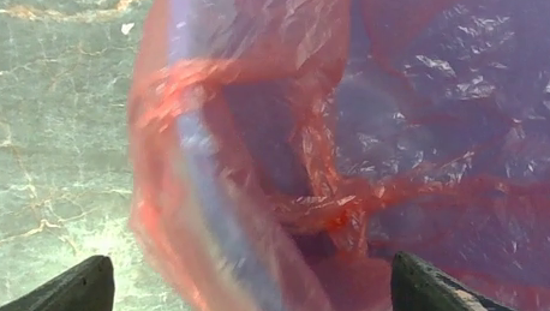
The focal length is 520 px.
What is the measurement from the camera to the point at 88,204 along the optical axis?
38.2cm

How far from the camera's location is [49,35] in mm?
398

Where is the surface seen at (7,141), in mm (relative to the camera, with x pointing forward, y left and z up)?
(380, 199, 11)

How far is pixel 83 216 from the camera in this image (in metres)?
0.38

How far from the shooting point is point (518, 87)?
0.36 metres

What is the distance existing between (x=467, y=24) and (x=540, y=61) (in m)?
0.06

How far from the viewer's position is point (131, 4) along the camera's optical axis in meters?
0.41

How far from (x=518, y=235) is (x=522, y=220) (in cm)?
1.1

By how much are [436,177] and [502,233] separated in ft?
0.18

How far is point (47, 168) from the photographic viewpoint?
0.38 metres

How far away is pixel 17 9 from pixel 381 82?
277mm

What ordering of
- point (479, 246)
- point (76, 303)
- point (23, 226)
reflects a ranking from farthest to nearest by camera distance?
point (23, 226)
point (479, 246)
point (76, 303)

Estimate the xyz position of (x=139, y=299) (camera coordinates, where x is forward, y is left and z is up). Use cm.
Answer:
(37.7, 10.1, -10.8)

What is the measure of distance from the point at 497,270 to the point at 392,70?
0.481 ft

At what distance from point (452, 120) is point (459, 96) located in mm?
17

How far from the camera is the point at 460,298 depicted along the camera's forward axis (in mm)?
106

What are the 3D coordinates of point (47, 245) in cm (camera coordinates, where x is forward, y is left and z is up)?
(37.2, 16.8, -6.6)

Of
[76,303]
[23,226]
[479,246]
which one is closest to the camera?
[76,303]

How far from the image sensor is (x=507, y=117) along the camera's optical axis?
355 millimetres

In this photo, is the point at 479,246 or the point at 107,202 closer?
the point at 479,246

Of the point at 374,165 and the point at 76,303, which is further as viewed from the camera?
the point at 374,165

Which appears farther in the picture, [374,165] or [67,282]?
[374,165]

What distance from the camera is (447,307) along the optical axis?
0.341 ft
